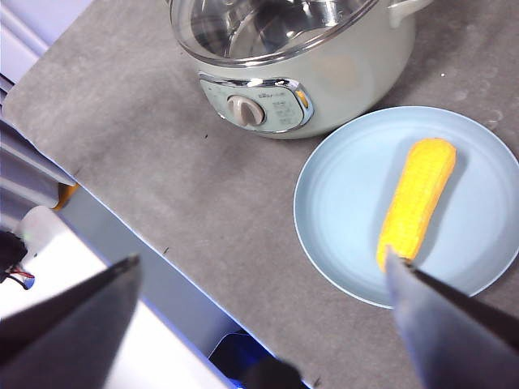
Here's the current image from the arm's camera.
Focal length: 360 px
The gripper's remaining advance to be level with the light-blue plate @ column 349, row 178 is twenty-five centimetres.
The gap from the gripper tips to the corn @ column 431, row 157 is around twenty-five centimetres.
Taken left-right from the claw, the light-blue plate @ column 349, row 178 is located nine centimetres right.
